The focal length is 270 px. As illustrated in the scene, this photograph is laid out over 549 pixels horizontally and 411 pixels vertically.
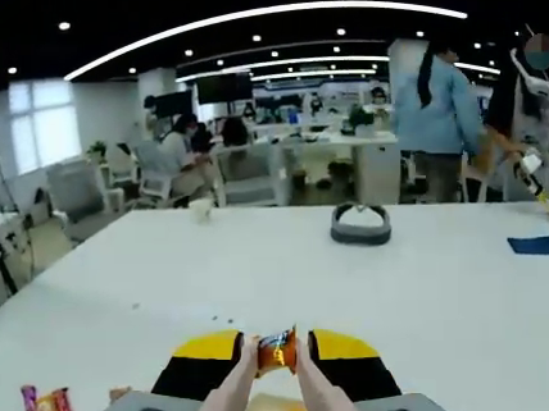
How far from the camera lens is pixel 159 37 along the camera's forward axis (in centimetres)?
337.5

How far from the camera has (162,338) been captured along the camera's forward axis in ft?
1.413

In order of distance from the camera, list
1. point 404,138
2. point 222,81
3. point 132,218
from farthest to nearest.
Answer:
point 222,81
point 404,138
point 132,218

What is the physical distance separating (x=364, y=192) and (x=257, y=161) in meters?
1.284

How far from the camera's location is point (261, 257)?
0.689 meters

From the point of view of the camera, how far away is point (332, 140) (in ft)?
8.925

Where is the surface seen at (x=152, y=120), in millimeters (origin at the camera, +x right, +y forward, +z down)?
(-2088, 4155, -1443)

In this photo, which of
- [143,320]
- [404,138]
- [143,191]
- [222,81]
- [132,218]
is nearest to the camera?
[143,320]

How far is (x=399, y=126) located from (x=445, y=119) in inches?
12.87

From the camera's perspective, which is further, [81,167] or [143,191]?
[143,191]

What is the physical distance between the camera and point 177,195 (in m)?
2.377

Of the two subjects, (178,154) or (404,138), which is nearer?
(404,138)

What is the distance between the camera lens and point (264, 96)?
5266 mm

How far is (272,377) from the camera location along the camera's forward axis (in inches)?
13.71

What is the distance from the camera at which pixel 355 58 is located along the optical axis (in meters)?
4.825

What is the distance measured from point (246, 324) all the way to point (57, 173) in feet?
6.773

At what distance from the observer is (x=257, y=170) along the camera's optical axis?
198.0cm

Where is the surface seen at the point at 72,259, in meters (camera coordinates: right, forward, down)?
(-0.690, 0.730, 0.184)

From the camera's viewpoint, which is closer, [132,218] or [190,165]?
[132,218]

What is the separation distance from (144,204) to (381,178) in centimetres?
228.9

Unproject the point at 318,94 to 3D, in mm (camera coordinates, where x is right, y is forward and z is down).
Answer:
(906, 5215, -2292)

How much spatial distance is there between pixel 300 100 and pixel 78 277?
5.344 m

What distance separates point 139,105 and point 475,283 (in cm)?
676.4
